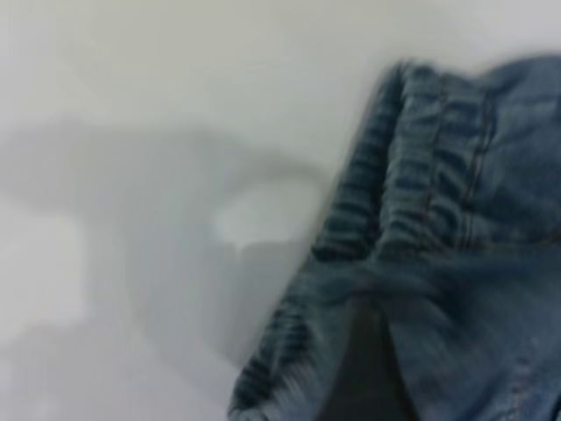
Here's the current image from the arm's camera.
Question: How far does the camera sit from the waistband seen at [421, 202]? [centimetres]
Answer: 22.6 cm

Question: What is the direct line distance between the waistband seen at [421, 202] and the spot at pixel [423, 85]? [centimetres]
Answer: 5.4 cm

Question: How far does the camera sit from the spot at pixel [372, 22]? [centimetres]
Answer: 24.1 cm

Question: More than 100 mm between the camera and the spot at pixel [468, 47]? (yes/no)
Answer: yes

